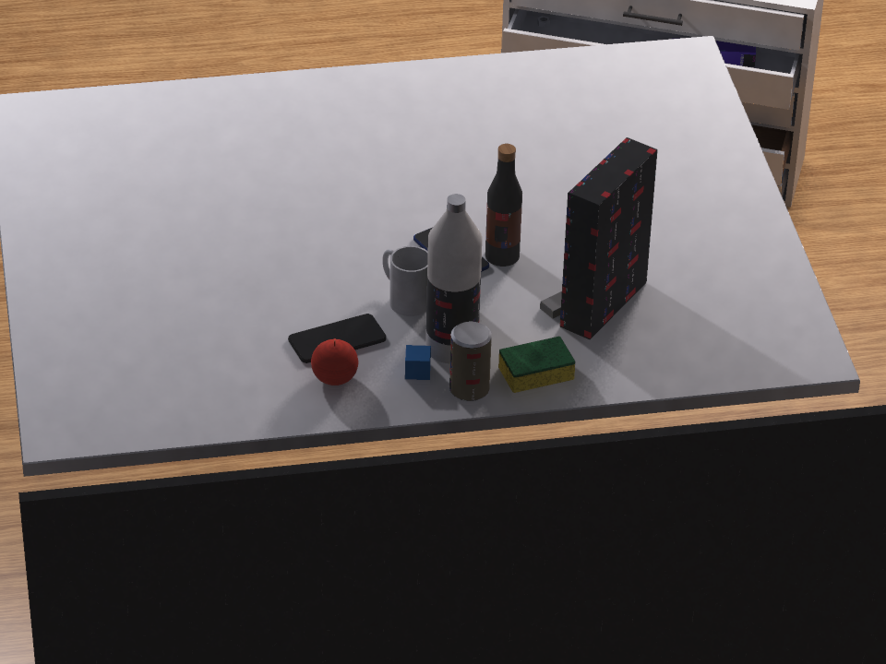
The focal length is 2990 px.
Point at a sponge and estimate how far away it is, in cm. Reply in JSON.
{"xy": [536, 364], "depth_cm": 491.3}
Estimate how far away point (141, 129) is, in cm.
545.7
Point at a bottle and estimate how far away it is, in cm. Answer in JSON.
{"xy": [504, 211], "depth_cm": 509.6}
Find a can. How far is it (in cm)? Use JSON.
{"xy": [470, 361], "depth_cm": 483.9}
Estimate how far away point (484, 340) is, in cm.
483.0
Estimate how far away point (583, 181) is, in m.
4.890
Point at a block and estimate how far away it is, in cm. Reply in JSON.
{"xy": [417, 362], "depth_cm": 491.4}
